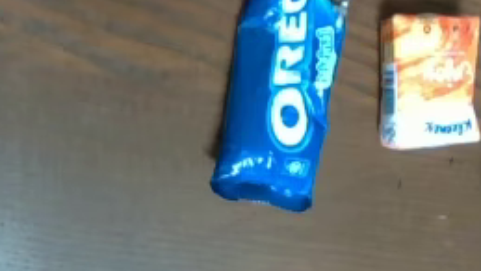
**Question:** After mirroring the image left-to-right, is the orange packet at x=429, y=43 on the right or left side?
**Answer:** left

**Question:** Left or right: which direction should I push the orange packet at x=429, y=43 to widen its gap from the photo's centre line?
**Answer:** right

